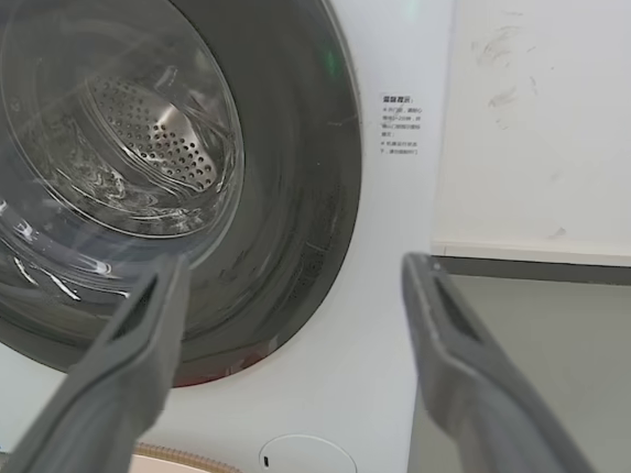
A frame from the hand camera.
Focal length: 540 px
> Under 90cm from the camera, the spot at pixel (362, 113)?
Yes
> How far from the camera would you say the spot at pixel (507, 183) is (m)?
1.061
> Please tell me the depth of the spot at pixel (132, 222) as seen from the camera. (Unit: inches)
22.1
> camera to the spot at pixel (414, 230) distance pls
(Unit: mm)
472
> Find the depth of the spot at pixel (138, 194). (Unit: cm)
54.8
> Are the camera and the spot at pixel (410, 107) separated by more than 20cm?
Yes
